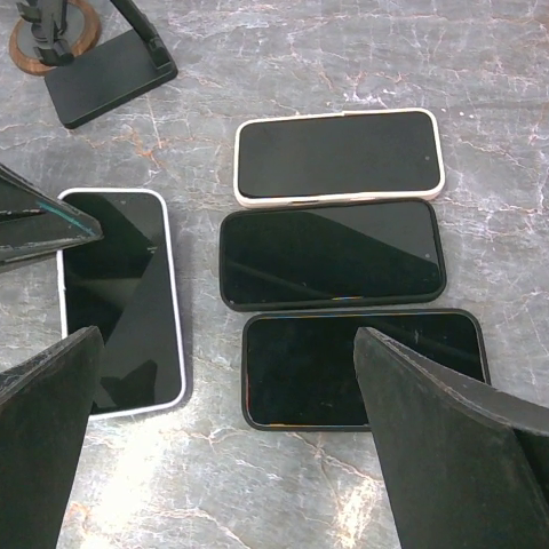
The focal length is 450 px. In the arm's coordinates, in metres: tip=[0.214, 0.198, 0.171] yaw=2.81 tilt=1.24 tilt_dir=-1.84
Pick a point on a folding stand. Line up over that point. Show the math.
Folding stand: pixel (128, 65)
Going straight down, the gripper lands at: (270, 390)
Offset right in the image ≈ -0.116 m
Offset up in the image ≈ 0.288 m
Image right, in the arm's axes = (cos(yaw), sin(yaw)) = (cos(2.81), sin(2.81)) = (-0.946, 0.326)
Image up, in the arm's axes = (-sin(yaw), cos(yaw)) = (-0.326, -0.946)
Move = offset right · image right + offset up · image up = -0.116 · (-0.946, 0.326) + 0.288 · (-0.326, -0.946) = (0.016, -0.310) m
Target = tip + move = (0.214, 0.198) + (0.016, -0.310) = (0.230, -0.112) m
Length of the move = √(0.016² + (-0.310)²) = 0.310 m
Lined up before the move (within 0.02 m)? 0.310 ≥ 0.02, so no
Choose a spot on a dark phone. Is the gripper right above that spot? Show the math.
Dark phone: pixel (365, 252)
Going straight down, the gripper lands at: (270, 390)
Offset right in the image ≈ 0.070 m
Offset up in the image ≈ 0.090 m
Image right, in the arm's axes = (cos(yaw), sin(yaw)) = (cos(2.81), sin(2.81)) = (-0.946, 0.326)
Image up, in the arm's axes = (-sin(yaw), cos(yaw)) = (-0.326, -0.946)
Move = offset right · image right + offset up · image up = 0.070 · (-0.946, 0.326) + 0.090 · (-0.326, -0.946) = (-0.096, -0.062) m
Target = tip + move = (0.214, 0.198) + (-0.096, -0.062) = (0.118, 0.136) m
Length of the move = √((-0.096)² + (-0.062)²) = 0.114 m
Lined up (within 0.02 m)? 0.114 ≥ 0.02, so no
